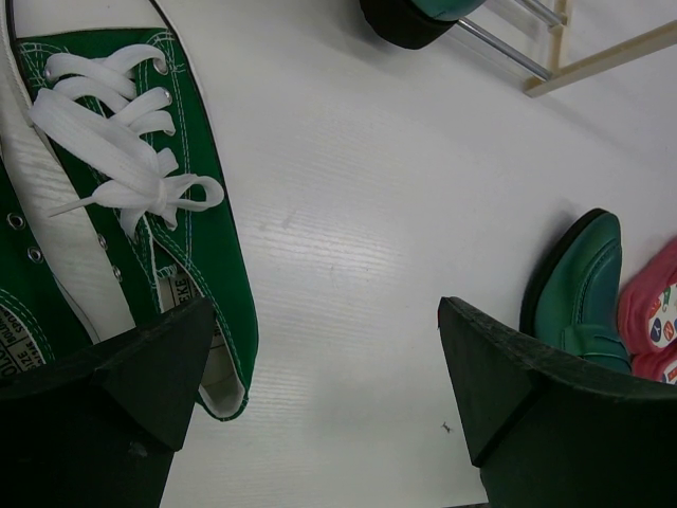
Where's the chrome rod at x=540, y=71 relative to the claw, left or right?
My answer: right.

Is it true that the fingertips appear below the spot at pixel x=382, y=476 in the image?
No.

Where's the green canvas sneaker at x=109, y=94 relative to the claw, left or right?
My answer: left.

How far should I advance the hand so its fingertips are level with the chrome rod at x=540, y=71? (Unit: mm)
About 296 millimetres.

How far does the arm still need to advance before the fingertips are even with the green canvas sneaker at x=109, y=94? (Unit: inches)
Estimated 3.9 inches.

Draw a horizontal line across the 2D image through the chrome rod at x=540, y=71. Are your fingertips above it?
No.

